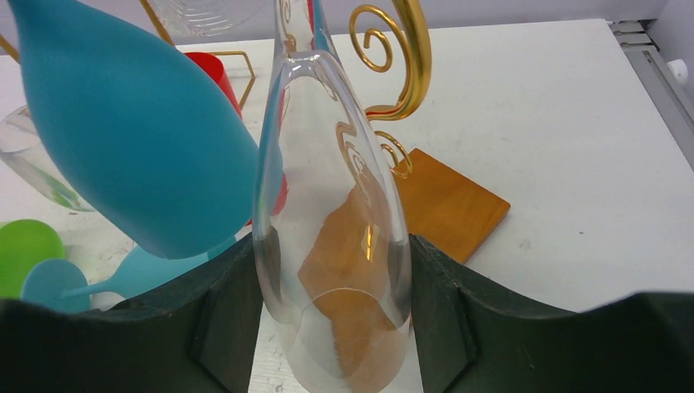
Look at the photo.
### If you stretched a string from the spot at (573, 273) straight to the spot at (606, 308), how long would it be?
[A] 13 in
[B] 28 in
[A] 13 in

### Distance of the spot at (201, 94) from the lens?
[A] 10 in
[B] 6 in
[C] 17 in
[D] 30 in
[B] 6 in

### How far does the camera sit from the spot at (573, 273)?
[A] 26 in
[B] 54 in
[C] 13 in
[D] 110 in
[C] 13 in

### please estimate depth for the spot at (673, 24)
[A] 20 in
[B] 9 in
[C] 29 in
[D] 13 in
[A] 20 in

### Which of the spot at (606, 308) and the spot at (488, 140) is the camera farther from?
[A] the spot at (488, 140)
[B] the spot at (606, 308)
[A] the spot at (488, 140)

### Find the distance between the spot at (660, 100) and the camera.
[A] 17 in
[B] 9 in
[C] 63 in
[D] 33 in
[A] 17 in

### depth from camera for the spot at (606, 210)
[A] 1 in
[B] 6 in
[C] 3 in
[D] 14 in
[D] 14 in

